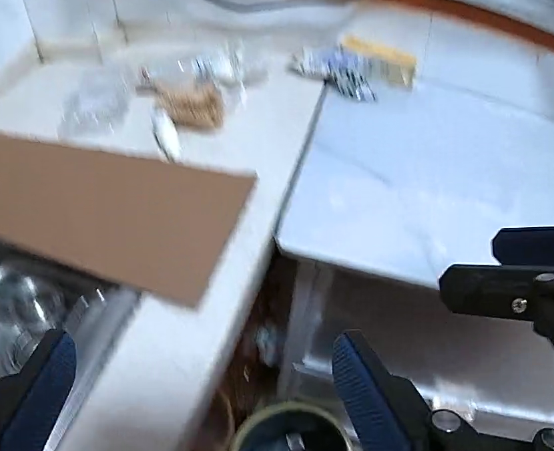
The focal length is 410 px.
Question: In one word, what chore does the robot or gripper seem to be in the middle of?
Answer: Tidying

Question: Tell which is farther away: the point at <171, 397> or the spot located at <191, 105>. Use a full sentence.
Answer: Out of the point at <171, 397> and the spot located at <191, 105>, the one further from the camera is the spot located at <191, 105>.

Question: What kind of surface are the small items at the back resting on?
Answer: Pale, smooth countertops

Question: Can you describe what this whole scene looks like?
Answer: A blurry view looks down on two pale counter surfaces with a gap between them, and dark gripper parts show at the lower and right edges. A flat brown sheet lies on the left counter near a metal basin, while clear plastic, crumpled wrappers and other small items sit toward the back. Below the gap is a round, open container with a pale rim.

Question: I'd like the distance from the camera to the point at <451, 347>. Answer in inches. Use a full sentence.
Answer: From the viewpoint of this photo, the point at <451, 347> is 19.4 inches away.

